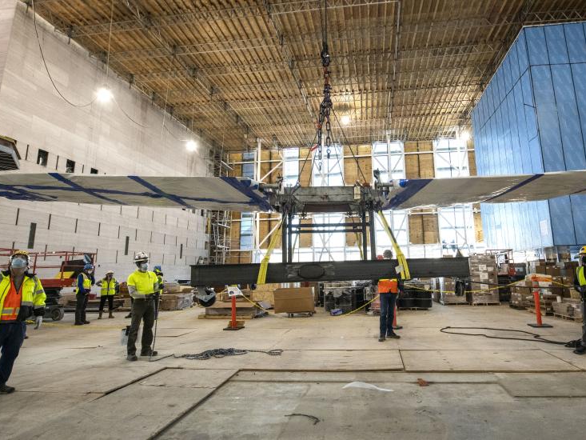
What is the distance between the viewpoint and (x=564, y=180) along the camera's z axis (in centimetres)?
454

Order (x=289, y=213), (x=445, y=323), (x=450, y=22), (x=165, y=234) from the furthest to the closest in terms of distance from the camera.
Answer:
(x=165, y=234) → (x=450, y=22) → (x=445, y=323) → (x=289, y=213)

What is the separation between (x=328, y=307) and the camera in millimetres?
13228

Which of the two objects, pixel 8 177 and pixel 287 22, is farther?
pixel 287 22

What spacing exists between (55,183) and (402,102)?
63.7 ft

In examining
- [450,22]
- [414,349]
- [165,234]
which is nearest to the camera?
[414,349]

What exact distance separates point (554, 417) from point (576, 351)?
10.8 feet

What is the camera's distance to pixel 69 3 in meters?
13.3

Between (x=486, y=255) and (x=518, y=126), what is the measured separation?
5545 millimetres

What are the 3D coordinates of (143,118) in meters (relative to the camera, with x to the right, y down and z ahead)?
(-8.04, -5.53, 19.22)

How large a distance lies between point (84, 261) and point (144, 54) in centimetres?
964

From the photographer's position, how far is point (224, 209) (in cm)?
642

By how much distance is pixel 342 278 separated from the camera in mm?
4126

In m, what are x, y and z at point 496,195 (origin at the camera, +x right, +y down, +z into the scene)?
(3.28, -0.39, 5.34)

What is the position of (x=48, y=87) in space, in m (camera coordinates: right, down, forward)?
(-9.25, -5.03, 13.71)

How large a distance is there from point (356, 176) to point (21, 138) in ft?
62.7

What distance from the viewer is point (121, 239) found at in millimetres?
16958

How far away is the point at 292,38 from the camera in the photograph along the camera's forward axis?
15022 mm

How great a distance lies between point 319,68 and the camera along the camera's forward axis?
1706cm

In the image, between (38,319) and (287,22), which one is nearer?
(38,319)

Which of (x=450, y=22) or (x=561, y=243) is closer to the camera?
(x=561, y=243)

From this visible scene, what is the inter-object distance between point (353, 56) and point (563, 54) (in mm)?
8405

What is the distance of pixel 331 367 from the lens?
17.0ft
